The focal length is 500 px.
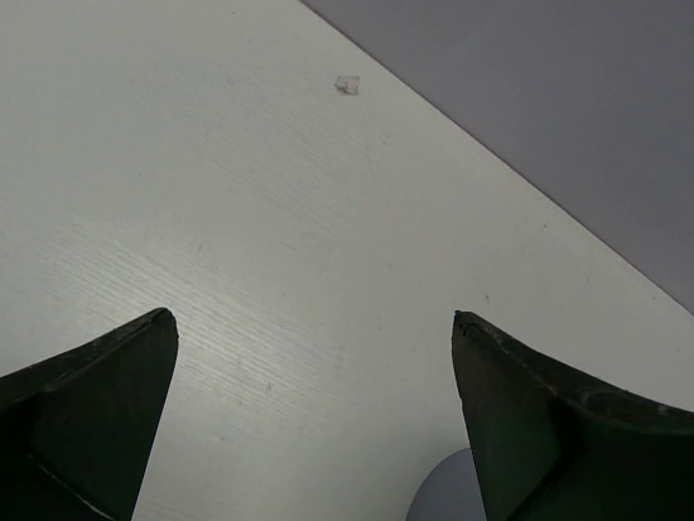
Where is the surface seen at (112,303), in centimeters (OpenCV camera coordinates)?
(-17.0, 3.1, 35.3)

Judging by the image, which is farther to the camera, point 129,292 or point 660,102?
point 660,102

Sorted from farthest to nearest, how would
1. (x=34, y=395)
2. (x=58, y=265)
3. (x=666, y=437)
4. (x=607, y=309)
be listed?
(x=607, y=309) > (x=58, y=265) > (x=34, y=395) > (x=666, y=437)

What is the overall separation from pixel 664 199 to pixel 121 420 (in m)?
0.609

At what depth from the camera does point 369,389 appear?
1.441 ft

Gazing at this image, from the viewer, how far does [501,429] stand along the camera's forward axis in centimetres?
10.6

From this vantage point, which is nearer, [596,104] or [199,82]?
[199,82]

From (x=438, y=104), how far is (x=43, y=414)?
0.531 metres

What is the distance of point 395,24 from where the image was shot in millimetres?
482

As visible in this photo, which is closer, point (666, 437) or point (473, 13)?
point (666, 437)

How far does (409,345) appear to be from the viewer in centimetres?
47.0

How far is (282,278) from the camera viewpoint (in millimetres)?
422

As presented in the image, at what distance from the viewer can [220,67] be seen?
0.436m

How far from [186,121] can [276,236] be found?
122 mm

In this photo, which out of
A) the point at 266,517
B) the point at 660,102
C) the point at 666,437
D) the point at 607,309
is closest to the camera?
the point at 666,437

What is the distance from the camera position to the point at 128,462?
0.368ft

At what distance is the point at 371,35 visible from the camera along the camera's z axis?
50.1cm

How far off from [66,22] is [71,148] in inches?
4.16

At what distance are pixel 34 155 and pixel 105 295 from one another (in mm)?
113

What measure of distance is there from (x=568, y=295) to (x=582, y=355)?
70 millimetres

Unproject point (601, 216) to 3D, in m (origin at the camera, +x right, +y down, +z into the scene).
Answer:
(0.310, -0.054, 0.612)

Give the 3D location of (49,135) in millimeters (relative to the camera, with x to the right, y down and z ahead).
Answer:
(-219, -92, 356)

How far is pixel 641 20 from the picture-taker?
0.402 m
